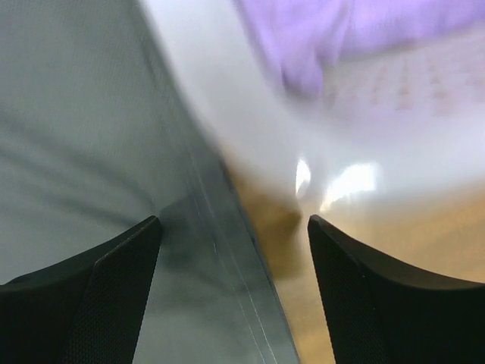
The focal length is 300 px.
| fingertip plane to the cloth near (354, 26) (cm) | 7.0 |
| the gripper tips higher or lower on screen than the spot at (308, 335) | higher |
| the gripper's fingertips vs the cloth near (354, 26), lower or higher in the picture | lower |
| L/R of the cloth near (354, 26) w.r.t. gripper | right |
